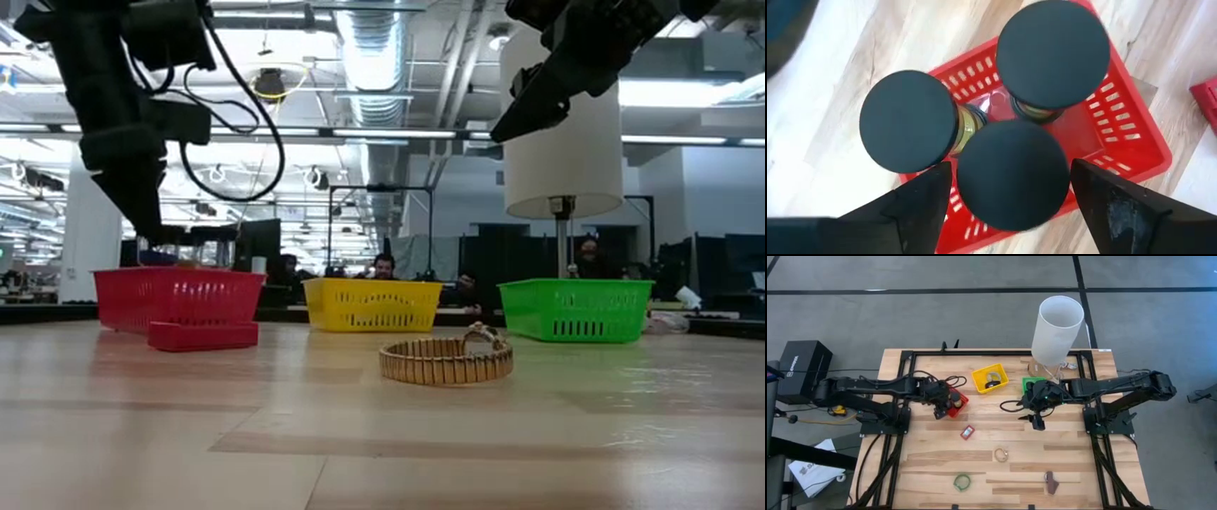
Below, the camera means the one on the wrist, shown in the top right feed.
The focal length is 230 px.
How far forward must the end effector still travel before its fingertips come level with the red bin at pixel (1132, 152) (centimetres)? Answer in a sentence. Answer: The fingertips would come level with the red bin at pixel (1132, 152) after a forward move of 3.6 centimetres.
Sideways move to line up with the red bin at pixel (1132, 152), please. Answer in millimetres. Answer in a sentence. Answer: The arm's lateral step to align the jaws with the red bin at pixel (1132, 152) is 80 millimetres right.
